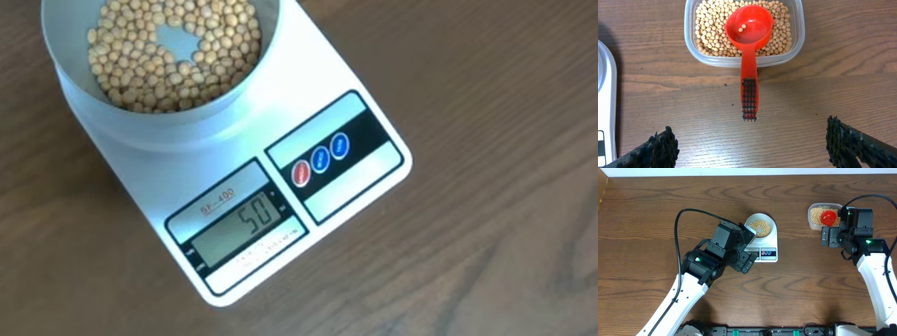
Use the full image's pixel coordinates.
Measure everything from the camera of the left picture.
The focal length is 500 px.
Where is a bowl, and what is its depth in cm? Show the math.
Location: (158, 97)
Endpoints: (48, 48), (269, 48)
Size in pixels = 269 - 48 = 221 px
Physical size ≈ 11.4 cm
Distance from the camera = focal length * physical size / size in pixels = 500 * 11.4 / 221 = 25.8 cm
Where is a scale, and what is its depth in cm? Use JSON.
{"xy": [347, 199], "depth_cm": 29.9}
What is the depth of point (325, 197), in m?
0.30
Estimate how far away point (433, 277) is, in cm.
30.5
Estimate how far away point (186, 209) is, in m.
0.29
